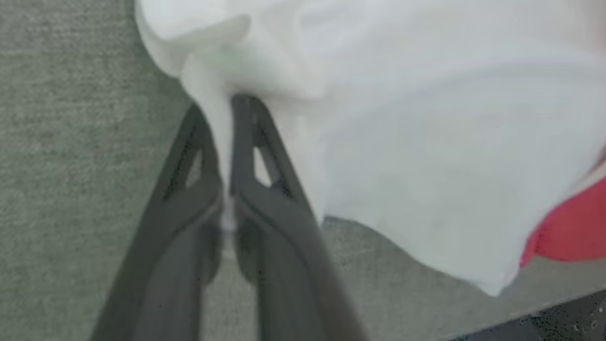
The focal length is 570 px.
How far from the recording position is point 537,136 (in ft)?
0.492

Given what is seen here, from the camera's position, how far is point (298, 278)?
72 mm

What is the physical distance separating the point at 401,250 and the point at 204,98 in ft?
0.274

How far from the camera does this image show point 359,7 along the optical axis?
116 mm

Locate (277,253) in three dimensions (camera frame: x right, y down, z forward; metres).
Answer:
(-0.004, 0.010, 0.074)

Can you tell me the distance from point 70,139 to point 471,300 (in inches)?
4.88

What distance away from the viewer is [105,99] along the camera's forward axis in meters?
0.105

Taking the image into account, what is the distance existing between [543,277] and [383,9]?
111 mm

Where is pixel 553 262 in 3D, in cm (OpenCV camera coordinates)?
(7.5, 2.7, 19.0)

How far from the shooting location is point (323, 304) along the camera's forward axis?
0.069m

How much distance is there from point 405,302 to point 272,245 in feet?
0.328

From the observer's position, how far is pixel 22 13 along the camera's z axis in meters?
0.091

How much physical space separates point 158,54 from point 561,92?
0.331ft

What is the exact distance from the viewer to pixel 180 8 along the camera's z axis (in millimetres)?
98

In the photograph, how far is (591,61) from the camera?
0.491 ft

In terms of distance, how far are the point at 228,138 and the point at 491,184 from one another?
8.3 cm

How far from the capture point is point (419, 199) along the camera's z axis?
14.4 cm

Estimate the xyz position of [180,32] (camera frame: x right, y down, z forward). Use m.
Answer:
(-0.022, -0.025, 0.099)
